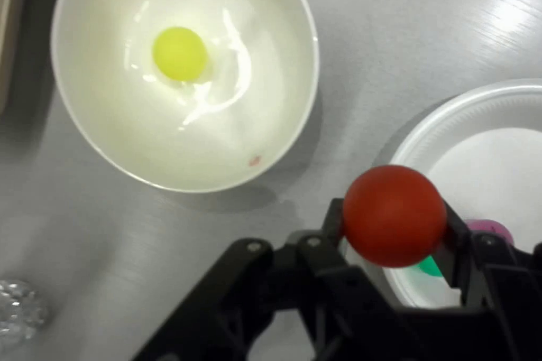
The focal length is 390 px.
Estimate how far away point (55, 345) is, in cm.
37.7
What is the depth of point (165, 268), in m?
0.357
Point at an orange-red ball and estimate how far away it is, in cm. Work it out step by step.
Pixel: (394, 215)
Edges: (343, 216), (447, 216)
Apparent size = 447 - 343 = 104 px
Real size: about 3.8 cm
Depth = focal length * real size / apparent size = 390 * 3.8 / 104 = 14.2 cm
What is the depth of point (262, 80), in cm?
31.7
